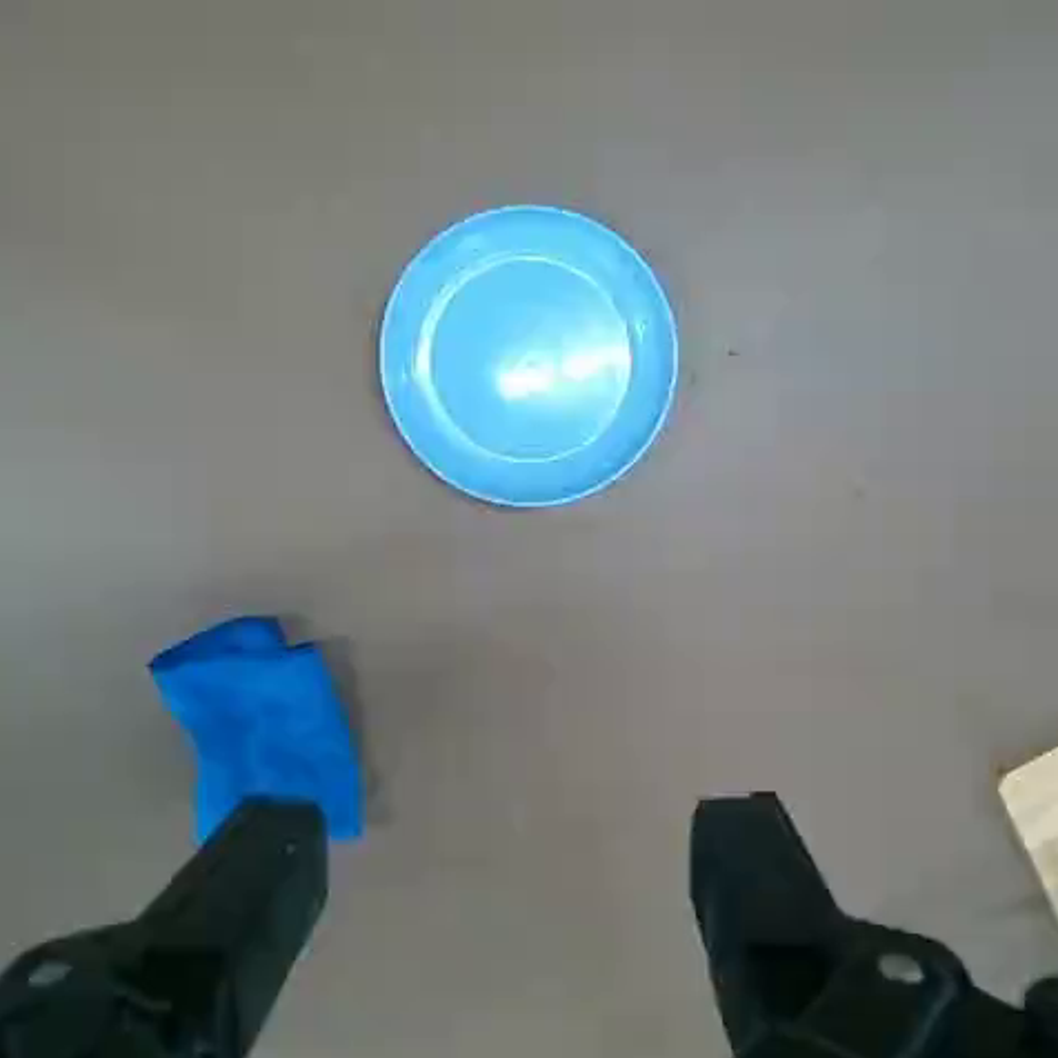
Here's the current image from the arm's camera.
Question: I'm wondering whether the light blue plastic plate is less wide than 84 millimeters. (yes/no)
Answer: No.

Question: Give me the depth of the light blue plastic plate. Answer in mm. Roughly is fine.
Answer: 587

